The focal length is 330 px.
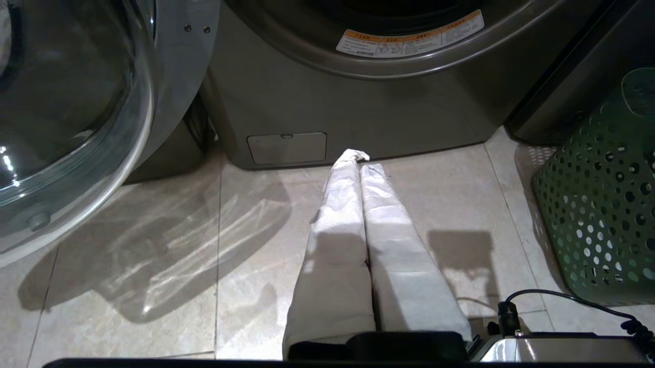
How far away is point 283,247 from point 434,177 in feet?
1.294

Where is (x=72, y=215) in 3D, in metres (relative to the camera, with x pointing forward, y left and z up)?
(0.290, 0.224, -0.025)

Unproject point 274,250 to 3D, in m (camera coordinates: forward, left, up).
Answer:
(0.709, 0.114, -0.134)

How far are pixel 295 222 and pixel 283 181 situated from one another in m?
0.107

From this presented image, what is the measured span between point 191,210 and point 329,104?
393mm

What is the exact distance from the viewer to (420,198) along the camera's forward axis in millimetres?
778

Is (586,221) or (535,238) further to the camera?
(535,238)

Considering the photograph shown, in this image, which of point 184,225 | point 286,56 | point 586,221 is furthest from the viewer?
point 184,225

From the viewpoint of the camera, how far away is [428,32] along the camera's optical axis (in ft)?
1.752

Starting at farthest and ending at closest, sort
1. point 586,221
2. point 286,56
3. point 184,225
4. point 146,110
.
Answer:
point 184,225, point 586,221, point 286,56, point 146,110

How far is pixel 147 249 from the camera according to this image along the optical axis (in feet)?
2.292

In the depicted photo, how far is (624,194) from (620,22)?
28.6 centimetres

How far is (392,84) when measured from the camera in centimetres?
57.5

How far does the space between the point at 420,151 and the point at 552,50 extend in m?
0.319

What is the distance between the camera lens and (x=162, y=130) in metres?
0.419

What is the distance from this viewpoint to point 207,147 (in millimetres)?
794

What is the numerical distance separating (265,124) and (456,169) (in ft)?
1.557

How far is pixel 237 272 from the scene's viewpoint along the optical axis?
686mm

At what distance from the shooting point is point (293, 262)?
2.292 ft

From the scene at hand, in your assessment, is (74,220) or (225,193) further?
(225,193)

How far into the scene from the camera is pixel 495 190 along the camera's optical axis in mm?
792

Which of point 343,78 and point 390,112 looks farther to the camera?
point 390,112

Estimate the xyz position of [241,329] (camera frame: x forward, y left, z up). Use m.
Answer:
(0.637, 0.167, -0.274)
